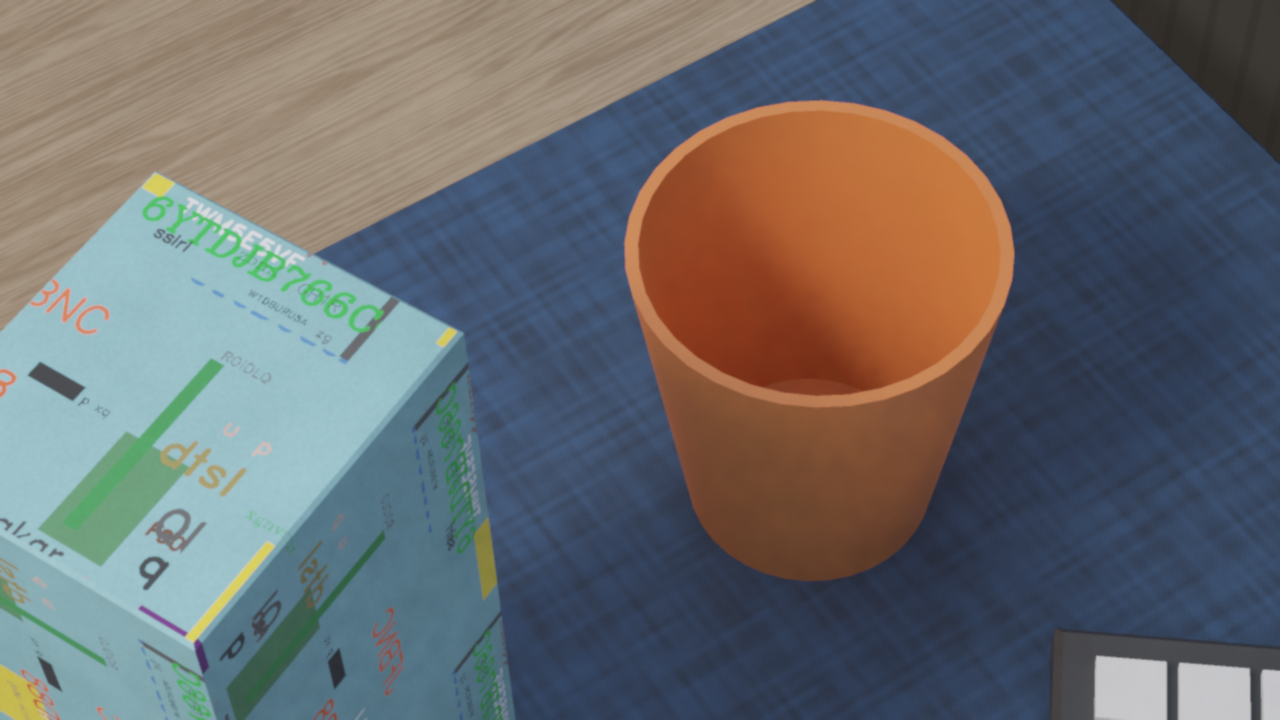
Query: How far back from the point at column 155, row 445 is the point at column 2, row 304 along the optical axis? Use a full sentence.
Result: The point at column 2, row 304 sits deeper in the scene than the point at column 155, row 445, by 103.6 centimeters.
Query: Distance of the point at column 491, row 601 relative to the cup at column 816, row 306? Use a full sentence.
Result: The distance separating the cup at column 816, row 306 and the point at column 491, row 601 is roughly 17.2 centimeters.
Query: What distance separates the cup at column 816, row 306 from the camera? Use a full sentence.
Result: Looking through the camera, the cup at column 816, row 306 is about 68.9 centimeters away.
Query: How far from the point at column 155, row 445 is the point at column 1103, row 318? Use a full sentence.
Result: A string stretched from the point at column 1103, row 318 to the point at column 155, row 445 would measure 32.8 centimeters.
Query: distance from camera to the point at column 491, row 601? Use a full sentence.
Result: The estimated depth of the point at column 491, row 601 from the camera is 54.5 centimeters.
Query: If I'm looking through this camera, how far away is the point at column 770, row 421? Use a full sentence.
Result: The scene depth at the point at column 770, row 421 is 60.4 centimeters.
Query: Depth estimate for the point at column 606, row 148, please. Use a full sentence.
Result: The z-distance from the camera to the point at column 606, row 148 is 75.9 centimeters.
